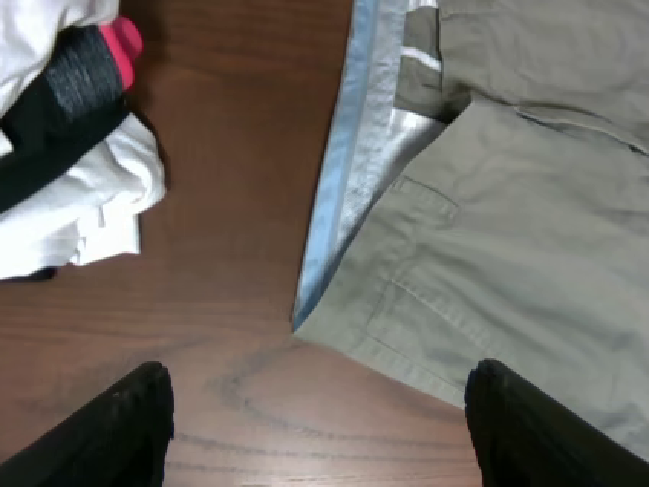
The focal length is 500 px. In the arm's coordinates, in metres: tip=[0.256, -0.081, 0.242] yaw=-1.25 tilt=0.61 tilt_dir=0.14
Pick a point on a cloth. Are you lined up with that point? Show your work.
Cloth: pixel (71, 225)
Where the gripper would land if it went straight down: (275, 311)
Error right in the image ≈ -0.127 m
Error up in the image ≈ 0.053 m
Image right, in the arm's axes = (cos(yaw), sin(yaw)) = (cos(-1.25), sin(-1.25)) = (0.315, -0.949)
Image up, in the arm's axes = (-sin(yaw), cos(yaw)) = (0.949, 0.315)
Move = error right · image right + error up · image up = -0.127 · (0.315, -0.949) + 0.053 · (0.949, 0.315) = (0.010, 0.137) m
New position = tip + move = (0.256, -0.081) + (0.010, 0.137) = (0.266, 0.056) m
Distance to move = √(0.010² + 0.137²) = 0.137 m
Lined up (within 0.02 m)? 0.137 ≥ 0.02, so no
